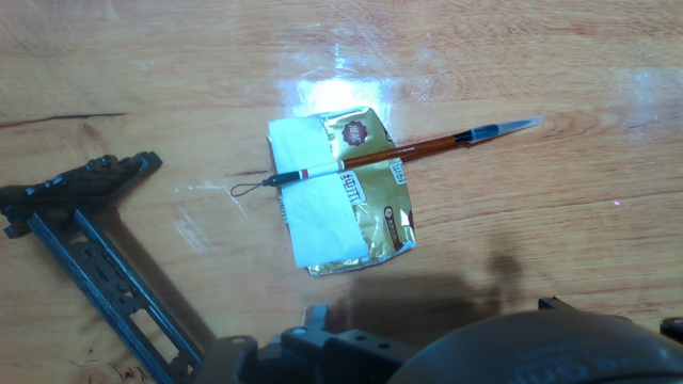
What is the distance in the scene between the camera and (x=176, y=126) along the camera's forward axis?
425 mm

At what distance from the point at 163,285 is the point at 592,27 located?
0.439 m

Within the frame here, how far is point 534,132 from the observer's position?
0.424 m

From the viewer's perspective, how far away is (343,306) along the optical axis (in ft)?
1.406

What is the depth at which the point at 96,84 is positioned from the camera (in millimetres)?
425

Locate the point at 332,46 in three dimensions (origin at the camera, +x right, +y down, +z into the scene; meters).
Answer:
(-0.014, -0.129, 0.423)

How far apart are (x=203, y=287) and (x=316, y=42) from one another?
23.8cm

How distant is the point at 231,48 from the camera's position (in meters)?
0.424

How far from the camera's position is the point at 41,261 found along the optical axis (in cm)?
42.7

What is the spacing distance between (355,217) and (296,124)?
8.5cm

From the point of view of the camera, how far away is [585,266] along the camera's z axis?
426 millimetres

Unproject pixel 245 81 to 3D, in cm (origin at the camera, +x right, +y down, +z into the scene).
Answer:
(-9.0, -9.9, 42.4)

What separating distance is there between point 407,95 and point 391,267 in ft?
0.499

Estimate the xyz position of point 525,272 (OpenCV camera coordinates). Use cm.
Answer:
(15.6, 6.9, 42.7)

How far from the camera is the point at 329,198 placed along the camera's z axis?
1.207 feet

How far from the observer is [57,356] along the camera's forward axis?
429 millimetres

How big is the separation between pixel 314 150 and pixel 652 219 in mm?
303

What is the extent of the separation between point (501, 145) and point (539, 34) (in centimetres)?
10.1
